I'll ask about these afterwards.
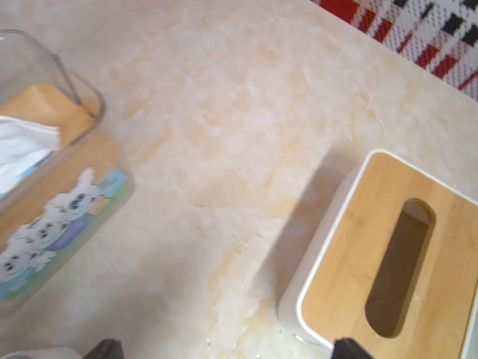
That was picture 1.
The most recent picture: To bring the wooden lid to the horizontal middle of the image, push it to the left.
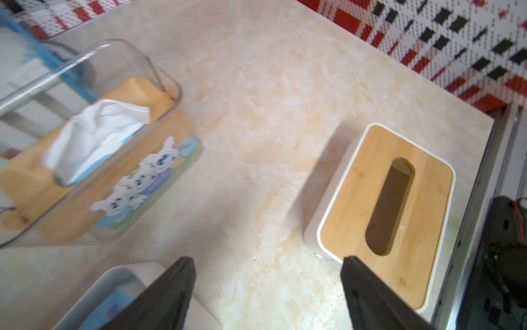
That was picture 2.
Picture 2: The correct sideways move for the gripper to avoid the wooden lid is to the left.
